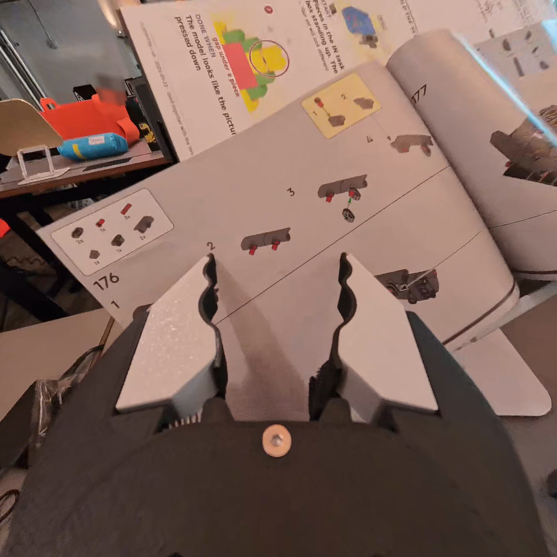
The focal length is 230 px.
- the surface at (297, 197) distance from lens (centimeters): 15.6
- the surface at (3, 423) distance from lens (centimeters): 31.0
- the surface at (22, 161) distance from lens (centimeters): 127.9
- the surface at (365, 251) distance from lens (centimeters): 15.7
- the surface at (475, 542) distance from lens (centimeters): 3.7
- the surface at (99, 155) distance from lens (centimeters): 144.4
